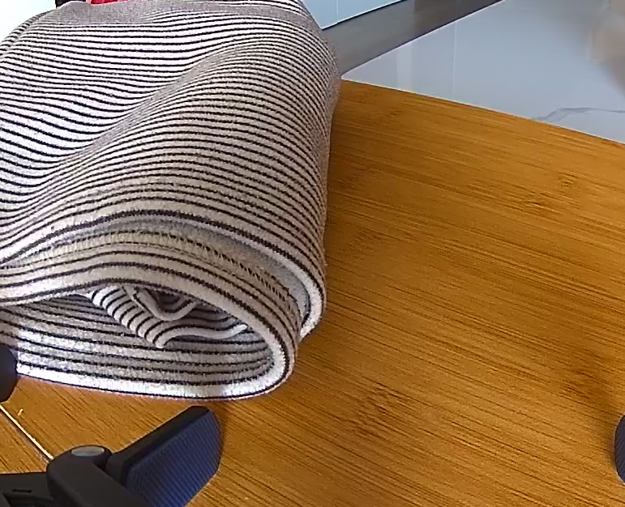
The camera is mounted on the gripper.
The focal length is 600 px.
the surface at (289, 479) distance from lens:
0.17 metres.
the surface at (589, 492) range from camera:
0.15 metres.
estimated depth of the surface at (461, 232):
0.25 metres.
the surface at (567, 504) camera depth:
0.15 metres.
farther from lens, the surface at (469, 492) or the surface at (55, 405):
The surface at (55, 405).
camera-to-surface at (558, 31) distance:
0.89 metres.
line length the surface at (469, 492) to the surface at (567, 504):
0.03 metres.
